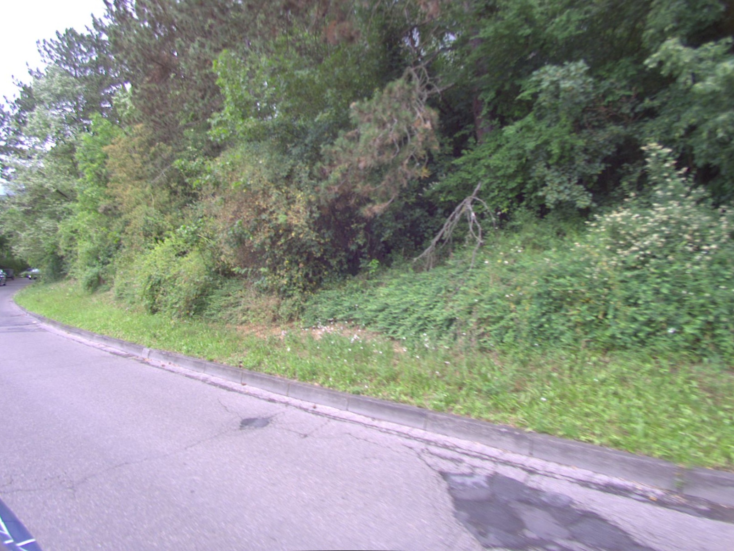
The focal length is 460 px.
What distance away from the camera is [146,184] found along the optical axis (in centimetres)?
1672

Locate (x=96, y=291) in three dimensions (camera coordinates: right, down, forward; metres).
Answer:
(-10.76, 0.62, 17.84)

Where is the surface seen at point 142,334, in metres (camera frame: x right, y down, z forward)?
(-4.99, 1.27, 10.02)

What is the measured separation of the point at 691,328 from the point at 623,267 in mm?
855

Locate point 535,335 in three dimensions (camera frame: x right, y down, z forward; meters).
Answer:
(1.83, 0.64, 5.08)

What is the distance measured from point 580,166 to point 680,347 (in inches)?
130

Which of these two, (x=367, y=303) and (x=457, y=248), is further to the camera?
(x=457, y=248)

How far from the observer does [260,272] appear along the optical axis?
9.26 m

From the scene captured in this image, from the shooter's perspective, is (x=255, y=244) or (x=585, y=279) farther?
(x=255, y=244)

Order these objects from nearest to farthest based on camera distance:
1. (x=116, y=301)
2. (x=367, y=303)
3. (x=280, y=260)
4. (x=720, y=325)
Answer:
(x=720, y=325) < (x=367, y=303) < (x=280, y=260) < (x=116, y=301)

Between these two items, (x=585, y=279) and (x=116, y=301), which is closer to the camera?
(x=585, y=279)

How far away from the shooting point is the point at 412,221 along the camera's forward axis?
8763 mm

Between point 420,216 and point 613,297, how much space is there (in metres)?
4.15

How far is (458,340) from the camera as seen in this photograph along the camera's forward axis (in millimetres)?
5912

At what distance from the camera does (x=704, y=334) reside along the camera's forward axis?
451 centimetres

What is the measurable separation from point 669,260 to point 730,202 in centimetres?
190

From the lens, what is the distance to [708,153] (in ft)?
19.8

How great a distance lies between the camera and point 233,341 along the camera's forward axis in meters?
7.97

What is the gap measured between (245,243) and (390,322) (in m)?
3.14

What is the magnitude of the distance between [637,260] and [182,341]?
7.56 metres

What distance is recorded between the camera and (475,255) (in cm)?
722

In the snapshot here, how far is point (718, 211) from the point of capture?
196 inches

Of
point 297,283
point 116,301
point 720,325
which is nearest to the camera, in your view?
point 720,325
